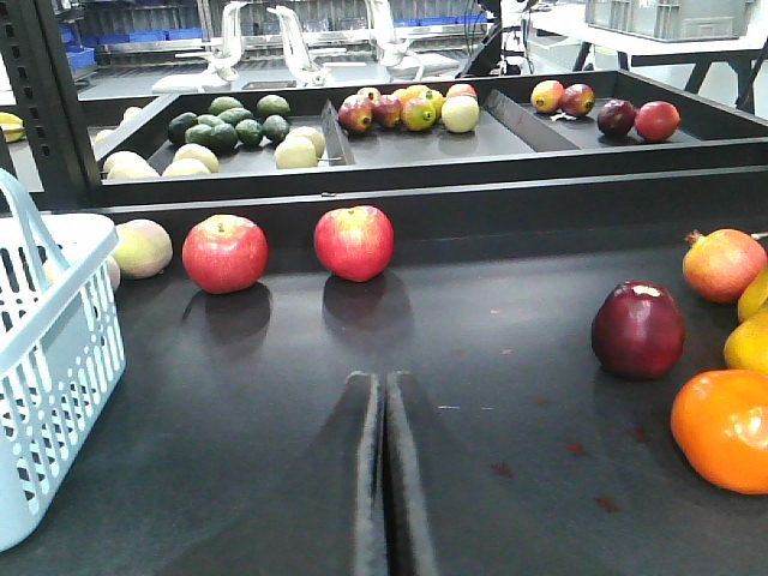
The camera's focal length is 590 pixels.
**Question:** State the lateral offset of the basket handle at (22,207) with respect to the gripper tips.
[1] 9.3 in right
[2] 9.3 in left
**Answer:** 2

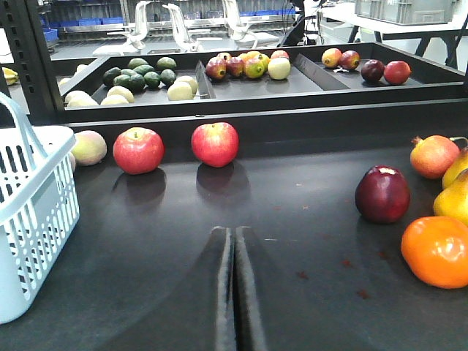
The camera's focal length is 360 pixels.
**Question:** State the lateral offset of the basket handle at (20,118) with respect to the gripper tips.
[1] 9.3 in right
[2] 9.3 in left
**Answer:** 2

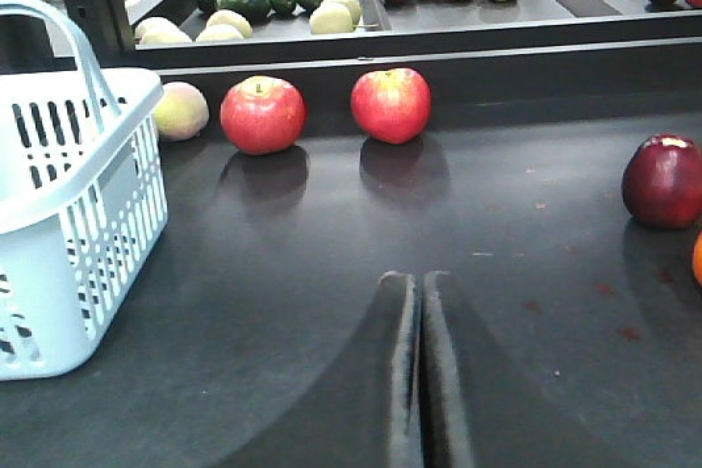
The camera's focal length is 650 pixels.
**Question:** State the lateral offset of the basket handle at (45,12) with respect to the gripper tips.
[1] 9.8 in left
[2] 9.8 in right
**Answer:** 1

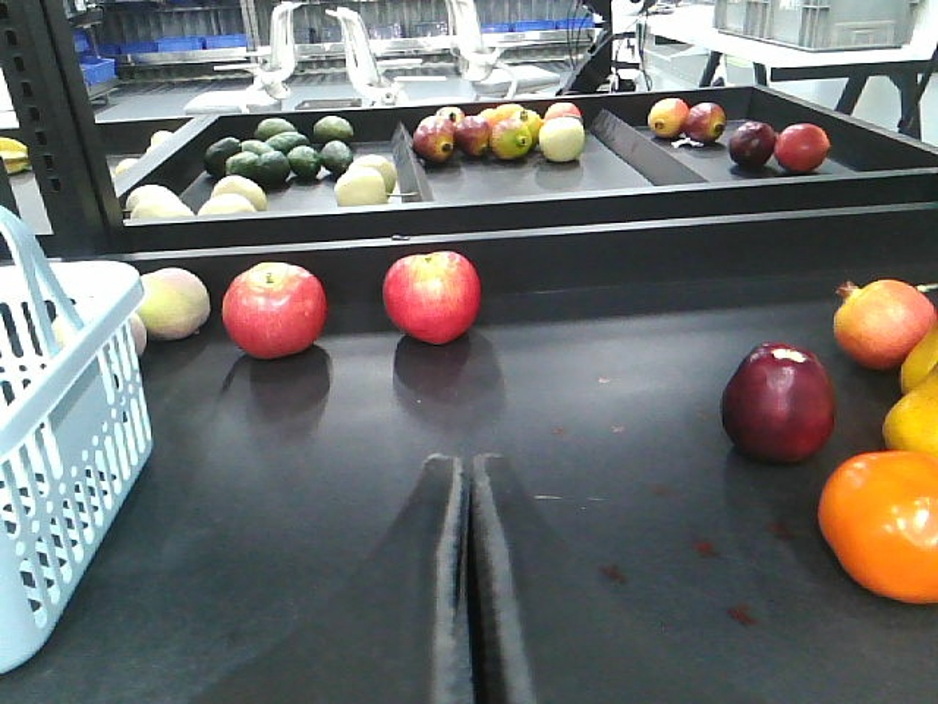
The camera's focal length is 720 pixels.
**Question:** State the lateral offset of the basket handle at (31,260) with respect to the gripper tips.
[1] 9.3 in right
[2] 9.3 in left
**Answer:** 2

